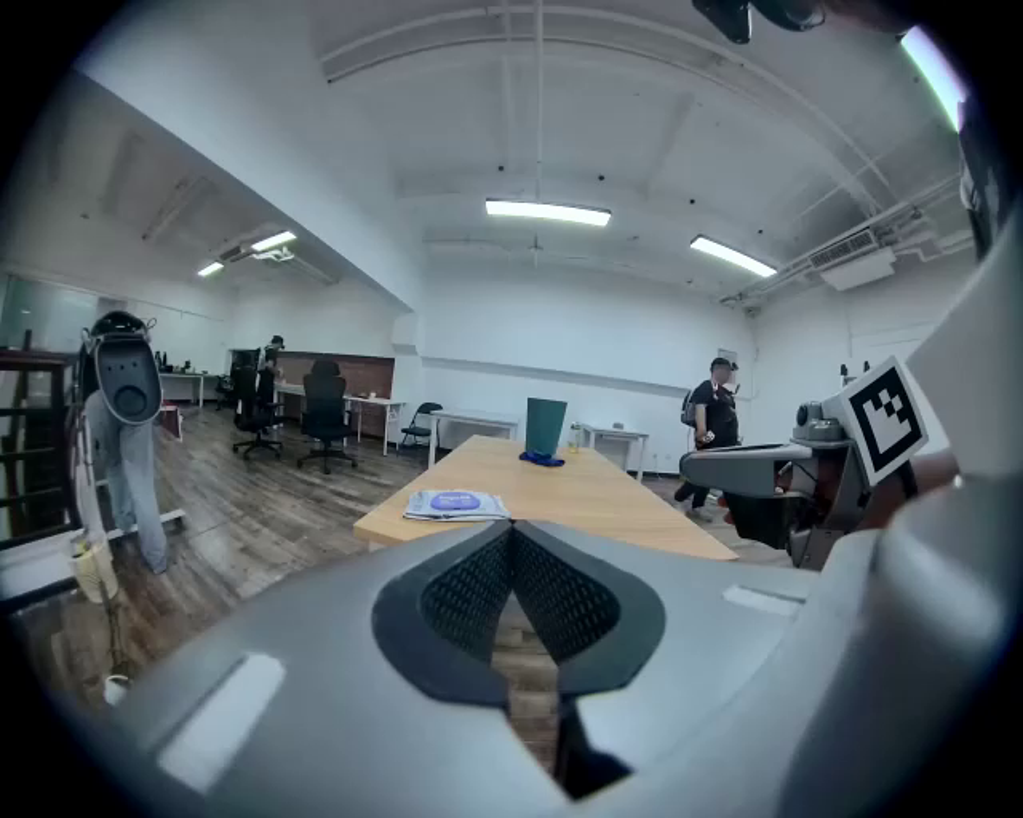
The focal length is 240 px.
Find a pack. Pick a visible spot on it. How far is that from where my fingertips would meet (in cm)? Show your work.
Where the fingertips would meet: pixel (526, 512), depth ≈ 11.0 cm
Pack: pixel (454, 505), depth ≈ 49.6 cm
Forward = object depth - fingertip depth = 49.6 - 11.0 = 38.6 cm
Right of the fingertips ≈ -12.9 cm
Down from the fingertips ≈ 17.4 cm
Distance = sqrt(forward^2 + right^2 + down^2) = sqrt(38.6^2 + (-12.9)^2 + 17.4^2) = 44.3 cm
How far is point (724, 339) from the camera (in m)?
3.232
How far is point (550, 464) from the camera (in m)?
1.015
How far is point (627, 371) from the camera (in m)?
3.357
